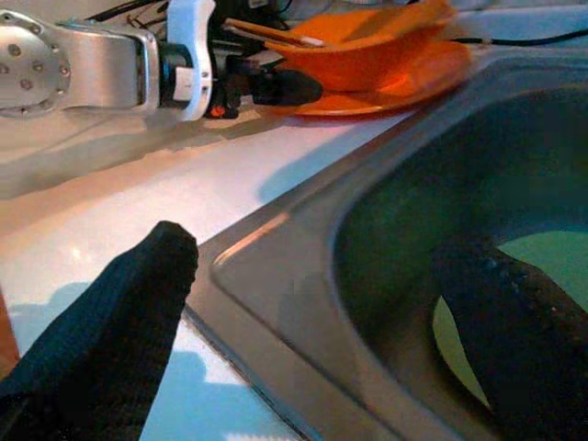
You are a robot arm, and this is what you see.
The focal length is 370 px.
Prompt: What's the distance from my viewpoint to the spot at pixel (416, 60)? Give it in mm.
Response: 361 mm

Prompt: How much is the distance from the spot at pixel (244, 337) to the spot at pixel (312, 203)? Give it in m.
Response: 0.10 m

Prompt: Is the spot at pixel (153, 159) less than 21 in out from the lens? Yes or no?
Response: Yes

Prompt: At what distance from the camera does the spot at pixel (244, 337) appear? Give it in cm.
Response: 15 cm

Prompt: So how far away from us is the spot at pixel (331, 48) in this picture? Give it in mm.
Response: 325 mm

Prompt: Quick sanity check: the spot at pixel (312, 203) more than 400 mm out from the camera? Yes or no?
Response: No

